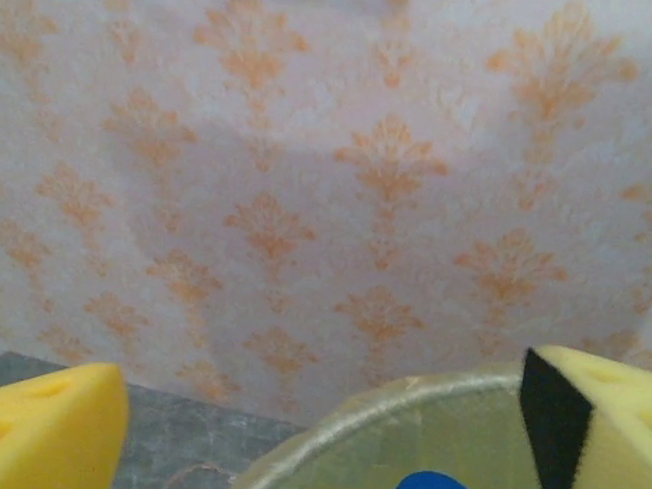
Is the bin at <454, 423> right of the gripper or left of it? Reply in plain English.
Right, as far as I can tell.
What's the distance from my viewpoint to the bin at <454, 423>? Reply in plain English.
Somewhere near 187 mm.
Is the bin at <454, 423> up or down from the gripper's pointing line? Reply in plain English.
The gripper should go down.
